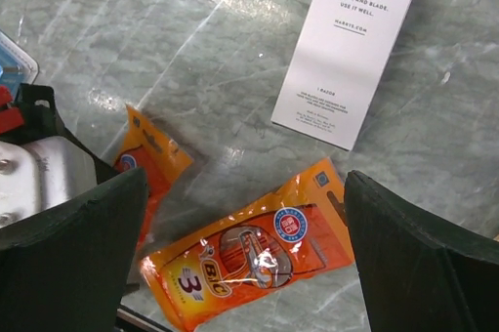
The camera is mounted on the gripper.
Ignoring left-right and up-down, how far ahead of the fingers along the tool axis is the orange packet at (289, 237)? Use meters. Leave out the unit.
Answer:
0.035
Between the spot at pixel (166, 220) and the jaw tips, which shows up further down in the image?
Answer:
the spot at pixel (166, 220)
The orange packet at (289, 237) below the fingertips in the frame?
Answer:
yes
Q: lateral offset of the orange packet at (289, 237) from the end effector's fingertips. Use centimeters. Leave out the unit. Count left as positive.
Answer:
-2.9
